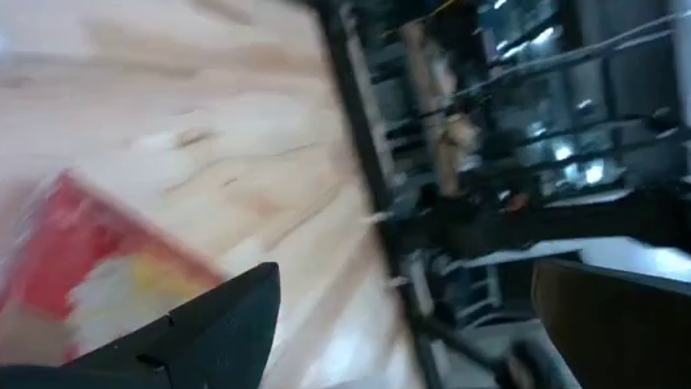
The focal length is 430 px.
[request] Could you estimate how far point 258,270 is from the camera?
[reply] 9.9 centimetres.
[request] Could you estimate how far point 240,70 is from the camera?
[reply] 38.7 centimetres.
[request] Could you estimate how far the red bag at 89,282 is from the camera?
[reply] 20.6 centimetres.
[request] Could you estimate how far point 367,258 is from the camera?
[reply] 59.5 centimetres.
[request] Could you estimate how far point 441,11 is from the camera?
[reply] 413.6 centimetres.
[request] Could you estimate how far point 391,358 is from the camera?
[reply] 59.7 centimetres.
